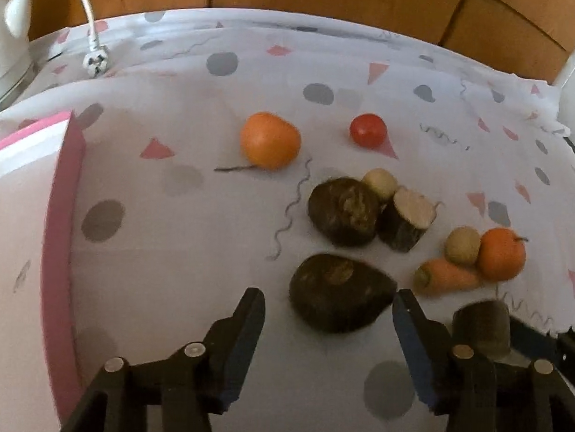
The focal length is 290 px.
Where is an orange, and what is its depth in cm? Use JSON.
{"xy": [271, 141], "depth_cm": 16.9}
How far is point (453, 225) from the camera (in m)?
0.20
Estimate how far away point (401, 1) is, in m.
0.35
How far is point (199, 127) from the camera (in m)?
0.19
